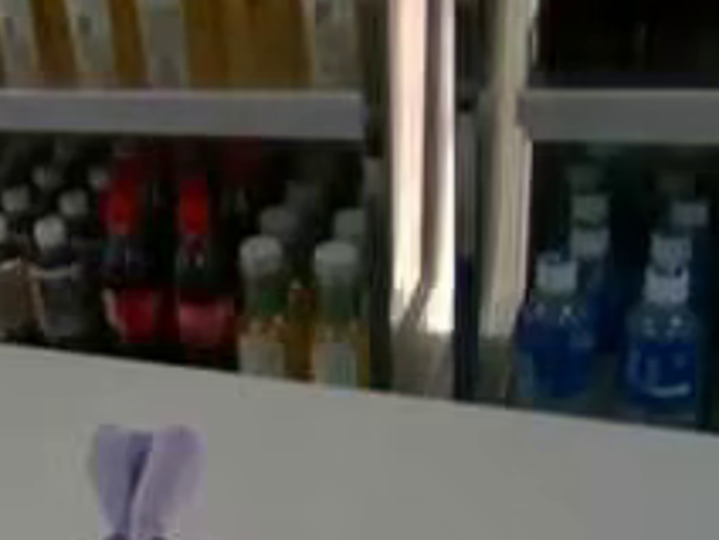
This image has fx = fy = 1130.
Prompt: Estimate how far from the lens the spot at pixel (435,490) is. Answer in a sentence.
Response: The depth is 14.6in.

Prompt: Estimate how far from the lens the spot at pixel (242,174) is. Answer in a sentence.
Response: The depth is 43.2in.

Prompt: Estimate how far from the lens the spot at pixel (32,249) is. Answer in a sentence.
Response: The depth is 42.8in.

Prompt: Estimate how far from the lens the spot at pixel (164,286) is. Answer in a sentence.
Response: The depth is 41.9in.

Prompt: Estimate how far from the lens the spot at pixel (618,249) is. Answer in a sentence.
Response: The depth is 41.6in.

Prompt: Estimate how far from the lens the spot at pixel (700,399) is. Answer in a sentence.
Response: The depth is 38.4in.

